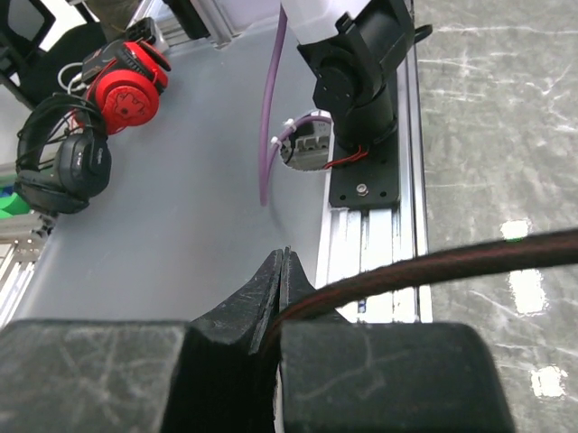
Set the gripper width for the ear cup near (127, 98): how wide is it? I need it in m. ~0.085m.
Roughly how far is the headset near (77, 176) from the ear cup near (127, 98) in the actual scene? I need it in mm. ~135mm.
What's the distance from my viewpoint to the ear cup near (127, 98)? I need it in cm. ~51.7cm.
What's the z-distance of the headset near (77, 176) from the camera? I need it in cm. ~47.2cm.
